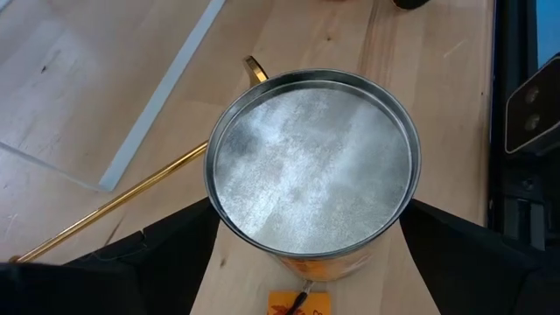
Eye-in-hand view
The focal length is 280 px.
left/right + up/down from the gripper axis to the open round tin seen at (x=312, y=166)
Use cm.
0.0 centimetres right, then 2.0 centimetres up.
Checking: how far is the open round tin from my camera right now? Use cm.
9.6 centimetres.
